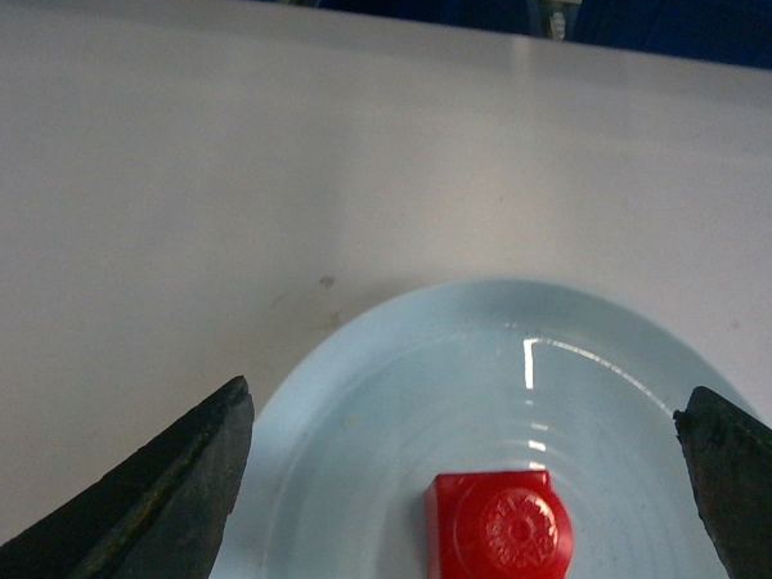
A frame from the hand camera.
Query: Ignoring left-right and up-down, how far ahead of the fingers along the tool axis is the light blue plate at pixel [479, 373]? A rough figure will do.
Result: ~0.07m
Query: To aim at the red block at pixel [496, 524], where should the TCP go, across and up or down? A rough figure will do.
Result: 0.01m to the right; 0.04m down
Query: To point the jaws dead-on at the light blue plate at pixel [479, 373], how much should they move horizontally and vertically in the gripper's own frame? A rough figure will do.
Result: 0.01m to the right; 0.05m down
